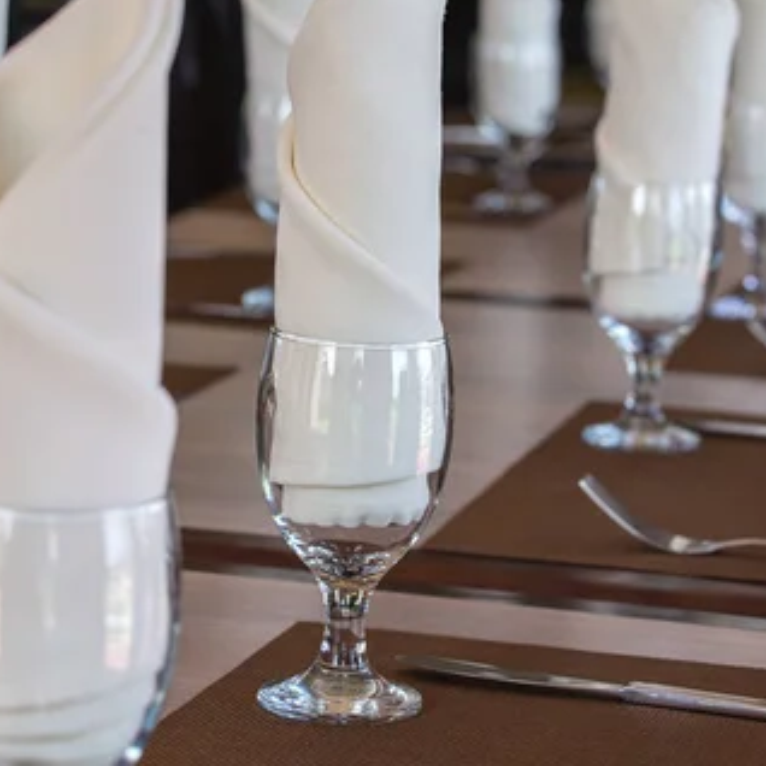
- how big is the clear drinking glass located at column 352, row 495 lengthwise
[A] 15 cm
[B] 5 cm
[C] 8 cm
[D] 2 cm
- A
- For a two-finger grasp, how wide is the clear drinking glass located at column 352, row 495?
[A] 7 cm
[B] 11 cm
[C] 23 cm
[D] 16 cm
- A
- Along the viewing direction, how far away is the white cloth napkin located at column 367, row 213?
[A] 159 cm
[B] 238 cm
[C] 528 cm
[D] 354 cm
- A
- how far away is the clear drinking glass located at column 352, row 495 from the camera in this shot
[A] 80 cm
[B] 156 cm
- B
